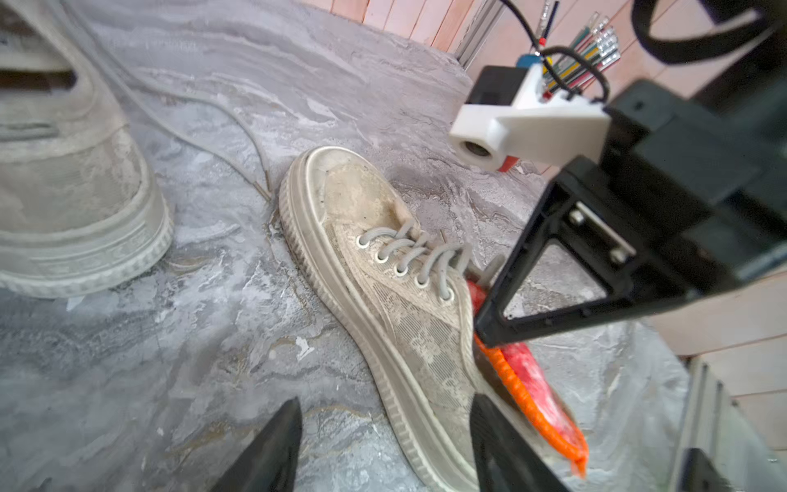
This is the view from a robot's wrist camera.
- What is the full left/right, up/down, forward/back move of the jaws toward the beige shoe located at (384, 277)? Answer in a sentence.
- Measured from the fingertips in the gripper frame, the beige shoe located at (384, 277) lies 0.1cm left, 0.1cm up and 7.8cm forward.
